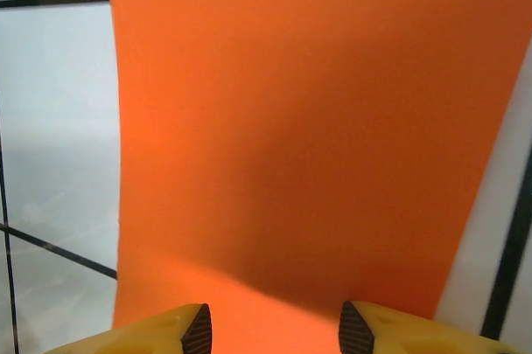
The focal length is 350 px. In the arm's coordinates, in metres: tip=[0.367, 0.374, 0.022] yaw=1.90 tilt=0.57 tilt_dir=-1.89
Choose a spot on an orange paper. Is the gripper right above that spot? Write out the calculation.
Orange paper: pixel (311, 122)
Where the gripper would land: (291, 305)
Offset right in the picture ≈ 0.007 m
Offset up in the picture ≈ 0.052 m
Picture right, in the arm's axes = (cos(yaw), sin(yaw)) = (cos(1.90), sin(1.90)) = (-0.323, 0.946)
Picture up, in the arm's axes = (-sin(yaw), cos(yaw)) = (-0.946, -0.323)
Move = offset right × picture right + offset up × picture up = 0.007 × (-0.323, 0.946) + 0.052 × (-0.946, -0.323) = (-0.051, -0.010) m
Target = tip + move = (0.367, 0.374) + (-0.051, -0.010) = (0.316, 0.364) m
Distance to move = √((-0.051)² + (-0.010)²) = 0.052 m
Lined up (within 0.02 m)? 0.052 ≥ 0.02, so no
